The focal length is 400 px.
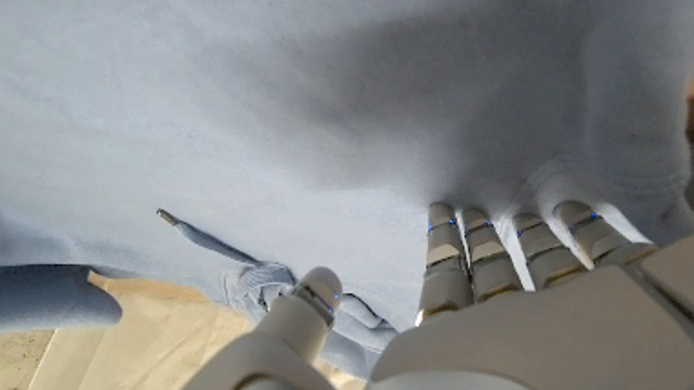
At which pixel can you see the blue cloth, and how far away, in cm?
(312, 13), 9.4 cm

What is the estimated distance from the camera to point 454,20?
0.08m

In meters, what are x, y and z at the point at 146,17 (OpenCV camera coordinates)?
(-0.048, -0.041, 0.114)

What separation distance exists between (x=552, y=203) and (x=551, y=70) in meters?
0.04

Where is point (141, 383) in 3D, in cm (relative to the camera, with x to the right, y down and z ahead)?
(-34.5, 30.3, 80.8)

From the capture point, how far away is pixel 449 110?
0.335 ft

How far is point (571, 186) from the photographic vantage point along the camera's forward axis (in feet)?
0.33

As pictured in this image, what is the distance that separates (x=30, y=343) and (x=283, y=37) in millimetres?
1079

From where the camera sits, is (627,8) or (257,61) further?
(257,61)

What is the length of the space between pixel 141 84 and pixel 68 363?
95.6 cm

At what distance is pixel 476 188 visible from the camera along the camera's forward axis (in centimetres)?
12.0

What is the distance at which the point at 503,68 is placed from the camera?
88 mm

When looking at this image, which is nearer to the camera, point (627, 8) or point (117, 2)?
point (627, 8)

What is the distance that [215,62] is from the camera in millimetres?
118

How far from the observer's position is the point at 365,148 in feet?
0.41

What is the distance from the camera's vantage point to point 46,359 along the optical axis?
3.094ft

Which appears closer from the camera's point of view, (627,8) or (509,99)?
(627,8)
